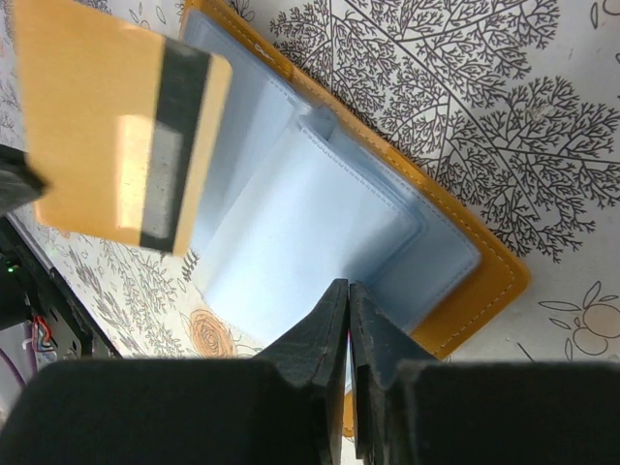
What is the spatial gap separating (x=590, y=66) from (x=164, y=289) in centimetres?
23.5

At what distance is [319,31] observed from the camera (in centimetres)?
13.7

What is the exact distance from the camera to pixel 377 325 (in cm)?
9.7

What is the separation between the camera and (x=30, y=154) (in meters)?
0.145

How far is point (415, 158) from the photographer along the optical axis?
127 millimetres

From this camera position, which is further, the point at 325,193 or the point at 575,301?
the point at 325,193

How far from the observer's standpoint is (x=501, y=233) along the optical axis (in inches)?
4.54

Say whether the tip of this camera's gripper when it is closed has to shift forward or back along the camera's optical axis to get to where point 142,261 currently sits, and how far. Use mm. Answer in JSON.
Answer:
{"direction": "forward", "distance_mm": 115}

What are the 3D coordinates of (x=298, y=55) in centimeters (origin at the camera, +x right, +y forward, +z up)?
(-0.3, 14.4, 6.0)

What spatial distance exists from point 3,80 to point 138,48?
0.270 metres

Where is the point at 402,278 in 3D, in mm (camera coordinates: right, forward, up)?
(30, 132, -15)

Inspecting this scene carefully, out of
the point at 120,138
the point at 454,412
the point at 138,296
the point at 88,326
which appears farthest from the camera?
the point at 88,326

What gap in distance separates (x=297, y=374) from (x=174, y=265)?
0.186 metres

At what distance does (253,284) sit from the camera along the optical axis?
0.163 m

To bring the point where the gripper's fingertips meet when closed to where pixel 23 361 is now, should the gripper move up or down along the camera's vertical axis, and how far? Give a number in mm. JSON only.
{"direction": "down", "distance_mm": 128}

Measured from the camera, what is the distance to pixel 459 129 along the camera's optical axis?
11.5cm

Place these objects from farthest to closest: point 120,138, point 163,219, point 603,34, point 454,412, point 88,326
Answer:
point 88,326, point 163,219, point 120,138, point 603,34, point 454,412

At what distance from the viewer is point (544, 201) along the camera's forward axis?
0.105 metres

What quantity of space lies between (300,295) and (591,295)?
0.095m

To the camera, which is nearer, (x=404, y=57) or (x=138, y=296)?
(x=404, y=57)

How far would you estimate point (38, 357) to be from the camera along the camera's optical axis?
0.474 metres

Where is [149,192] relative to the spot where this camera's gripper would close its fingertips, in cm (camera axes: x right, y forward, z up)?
(-7.0, 0.6, 3.4)

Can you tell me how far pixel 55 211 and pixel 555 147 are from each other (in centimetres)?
16.5

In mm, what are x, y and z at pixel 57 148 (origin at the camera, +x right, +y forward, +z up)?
(-81, 144, 27)

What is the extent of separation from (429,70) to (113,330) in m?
0.303

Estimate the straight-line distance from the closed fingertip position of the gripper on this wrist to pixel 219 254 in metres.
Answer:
0.051

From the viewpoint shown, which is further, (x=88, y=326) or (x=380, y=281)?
(x=88, y=326)
